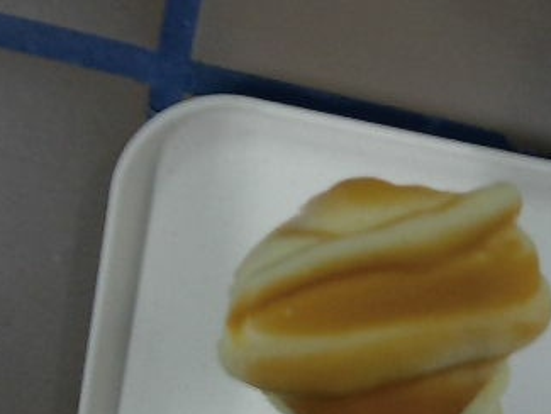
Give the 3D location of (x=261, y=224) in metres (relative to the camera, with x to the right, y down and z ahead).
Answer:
(-0.004, 0.006, 0.248)

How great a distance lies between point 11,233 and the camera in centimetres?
25.2

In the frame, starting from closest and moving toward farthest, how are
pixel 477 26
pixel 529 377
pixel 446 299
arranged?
pixel 446 299
pixel 477 26
pixel 529 377

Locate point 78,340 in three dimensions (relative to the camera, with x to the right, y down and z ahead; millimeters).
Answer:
(-64, 43, 263)

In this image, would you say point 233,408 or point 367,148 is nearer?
point 367,148

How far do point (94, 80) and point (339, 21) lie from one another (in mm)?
75

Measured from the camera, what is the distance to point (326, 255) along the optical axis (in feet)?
0.42

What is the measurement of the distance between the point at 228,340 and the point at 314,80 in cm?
12.0

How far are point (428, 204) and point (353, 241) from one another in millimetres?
15

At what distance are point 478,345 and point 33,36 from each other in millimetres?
167

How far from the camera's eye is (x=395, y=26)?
0.23 m

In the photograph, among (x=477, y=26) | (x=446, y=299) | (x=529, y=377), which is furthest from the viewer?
(x=529, y=377)

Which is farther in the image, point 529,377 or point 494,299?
point 529,377

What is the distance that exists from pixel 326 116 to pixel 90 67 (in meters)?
0.07

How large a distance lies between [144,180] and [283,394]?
0.13m

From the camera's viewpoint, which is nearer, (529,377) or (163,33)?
(163,33)

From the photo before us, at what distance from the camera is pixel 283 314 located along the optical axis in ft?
0.42

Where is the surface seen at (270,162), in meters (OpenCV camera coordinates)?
(-0.002, -0.014, 0.242)

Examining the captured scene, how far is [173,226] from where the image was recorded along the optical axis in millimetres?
249

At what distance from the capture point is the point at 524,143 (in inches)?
9.51

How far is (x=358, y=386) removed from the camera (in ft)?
0.41

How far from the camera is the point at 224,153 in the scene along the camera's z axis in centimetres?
24.1

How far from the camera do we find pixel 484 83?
0.24 metres
